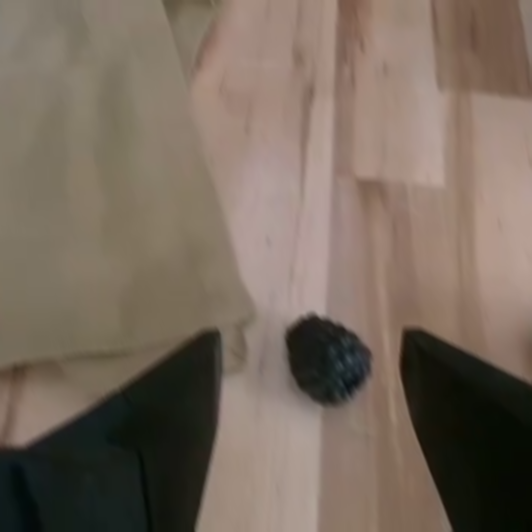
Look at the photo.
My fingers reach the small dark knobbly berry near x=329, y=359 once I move 0.5 cm to the right, 1.6 cm down and 2.1 cm forward.
